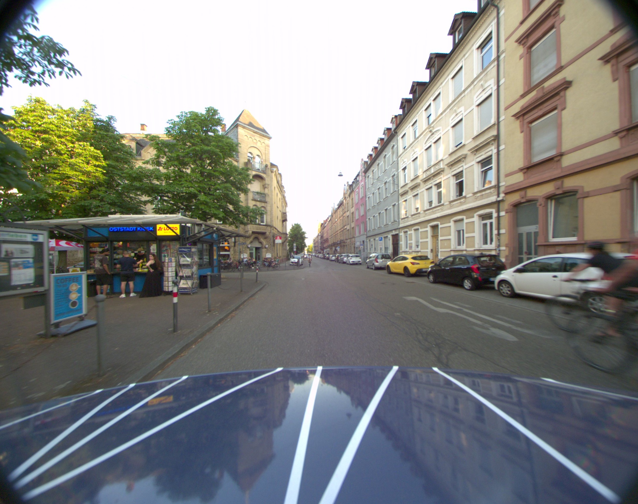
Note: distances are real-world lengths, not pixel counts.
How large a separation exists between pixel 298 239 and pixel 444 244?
53.2m

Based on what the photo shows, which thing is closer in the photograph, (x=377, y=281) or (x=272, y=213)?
(x=377, y=281)

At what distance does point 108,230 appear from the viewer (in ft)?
27.3

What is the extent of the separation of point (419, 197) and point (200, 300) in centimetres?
2011

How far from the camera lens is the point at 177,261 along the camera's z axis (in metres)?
8.20

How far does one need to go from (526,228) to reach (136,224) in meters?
17.0

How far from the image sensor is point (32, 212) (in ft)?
37.1

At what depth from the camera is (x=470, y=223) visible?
1474 cm

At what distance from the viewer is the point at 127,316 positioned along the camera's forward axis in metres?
6.08

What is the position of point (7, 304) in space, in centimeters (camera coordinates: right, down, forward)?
(-492, 79, 352)

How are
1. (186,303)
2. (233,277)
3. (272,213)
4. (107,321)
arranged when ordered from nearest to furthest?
(107,321) < (186,303) < (233,277) < (272,213)

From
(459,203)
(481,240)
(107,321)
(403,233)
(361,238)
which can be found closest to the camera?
(107,321)

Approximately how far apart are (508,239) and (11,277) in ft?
56.8

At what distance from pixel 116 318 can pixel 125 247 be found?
402cm

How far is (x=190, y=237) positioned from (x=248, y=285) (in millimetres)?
3964

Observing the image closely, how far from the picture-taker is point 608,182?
8.00 meters

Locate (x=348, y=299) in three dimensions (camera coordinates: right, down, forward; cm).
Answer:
(101, 161, 799)

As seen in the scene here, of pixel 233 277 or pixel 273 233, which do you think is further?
pixel 273 233

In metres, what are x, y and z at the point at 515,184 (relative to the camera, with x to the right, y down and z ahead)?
(10.01, -3.58, 11.49)

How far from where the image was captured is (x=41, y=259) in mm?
4016

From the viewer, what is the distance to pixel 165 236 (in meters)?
8.49

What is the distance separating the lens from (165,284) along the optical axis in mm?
8047

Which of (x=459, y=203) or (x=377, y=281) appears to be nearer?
(x=377, y=281)
